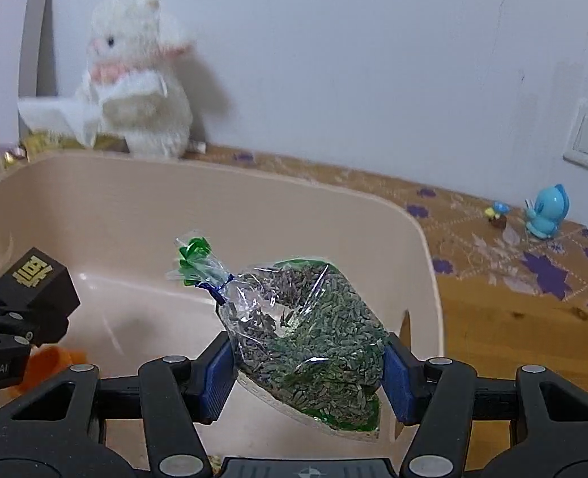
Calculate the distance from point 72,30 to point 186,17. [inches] 8.1 inches
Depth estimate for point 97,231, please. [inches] 12.7 inches
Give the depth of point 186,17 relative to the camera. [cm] 50.2 centimetres
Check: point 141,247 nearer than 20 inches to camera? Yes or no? yes
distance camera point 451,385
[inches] 3.3 inches
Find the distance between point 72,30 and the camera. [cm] 53.9 centimetres
